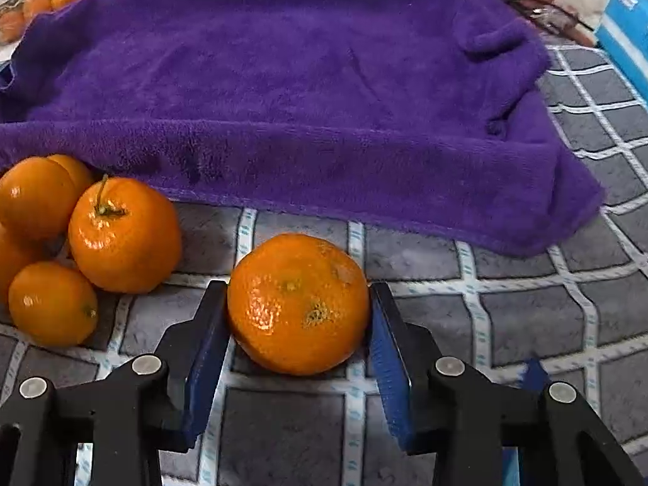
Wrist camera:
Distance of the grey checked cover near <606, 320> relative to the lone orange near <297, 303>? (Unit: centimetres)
They're about 11.3 centimetres apart.
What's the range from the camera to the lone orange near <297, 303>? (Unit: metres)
It's 0.098 metres away.
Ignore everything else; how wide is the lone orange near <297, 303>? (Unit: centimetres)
4.1 centimetres or so.
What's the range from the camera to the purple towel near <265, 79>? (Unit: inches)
It's 8.6 inches away.
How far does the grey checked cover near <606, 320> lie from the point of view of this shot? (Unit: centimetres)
I'd estimate 10.2 centimetres.
